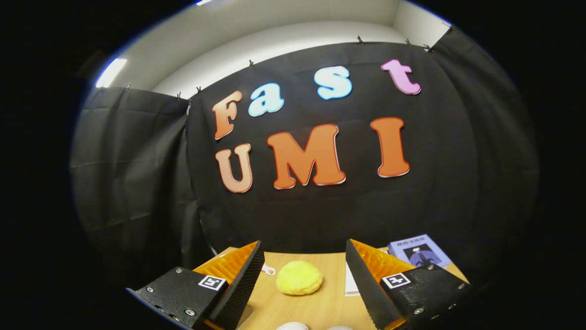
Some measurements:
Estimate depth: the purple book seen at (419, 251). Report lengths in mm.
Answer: 378mm.
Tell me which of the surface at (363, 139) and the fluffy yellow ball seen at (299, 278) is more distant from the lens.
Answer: The surface at (363, 139).
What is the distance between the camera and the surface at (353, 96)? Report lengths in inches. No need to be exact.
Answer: 32in.
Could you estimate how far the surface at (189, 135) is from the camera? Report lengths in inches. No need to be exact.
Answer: 49in.
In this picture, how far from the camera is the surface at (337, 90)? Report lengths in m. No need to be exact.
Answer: 0.85m.
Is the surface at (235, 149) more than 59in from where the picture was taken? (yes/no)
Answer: No.
